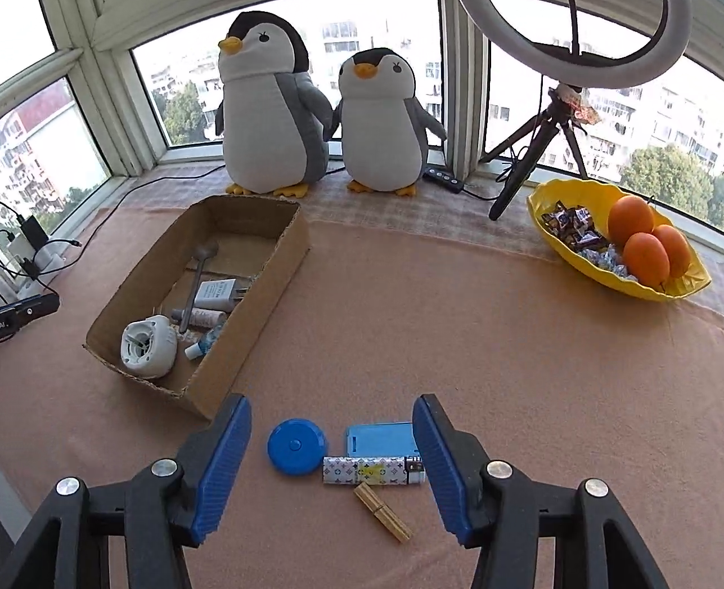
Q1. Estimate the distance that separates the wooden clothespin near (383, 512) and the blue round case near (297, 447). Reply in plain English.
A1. Straight-line distance, the wooden clothespin near (383, 512) to the blue round case near (297, 447): 0.088 m.

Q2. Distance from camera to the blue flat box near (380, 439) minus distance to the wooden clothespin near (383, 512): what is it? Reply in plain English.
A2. The range offset of the blue flat box near (380, 439) beyond the wooden clothespin near (383, 512) is 0.047 m.

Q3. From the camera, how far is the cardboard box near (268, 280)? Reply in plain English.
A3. The picture puts the cardboard box near (268, 280) at a depth of 0.340 m.

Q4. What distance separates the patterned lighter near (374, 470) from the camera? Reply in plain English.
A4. The range from the camera to the patterned lighter near (374, 470) is 0.245 m.

